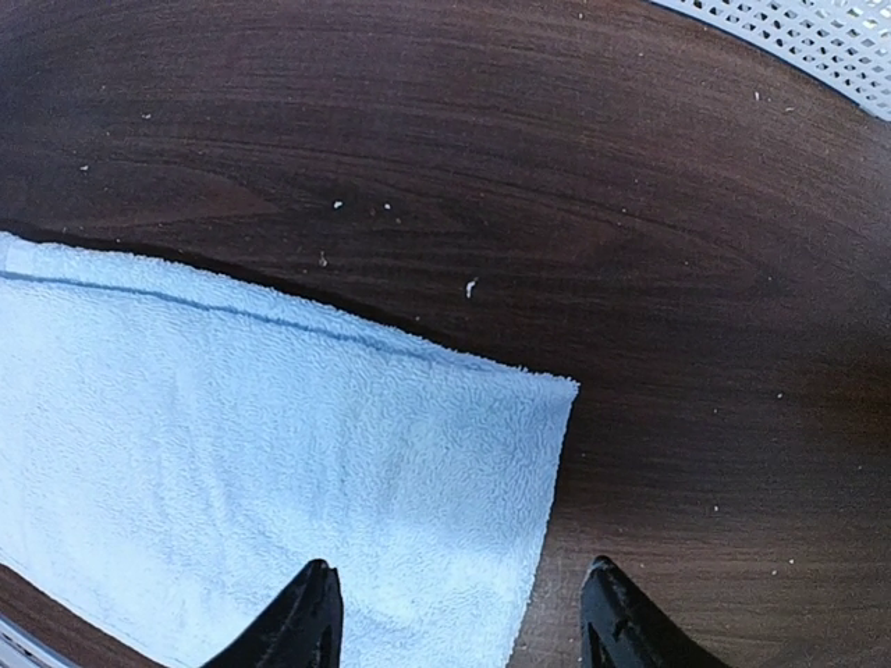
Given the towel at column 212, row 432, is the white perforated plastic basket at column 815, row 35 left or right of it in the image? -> Right
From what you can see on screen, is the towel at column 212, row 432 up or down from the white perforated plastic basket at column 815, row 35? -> Down
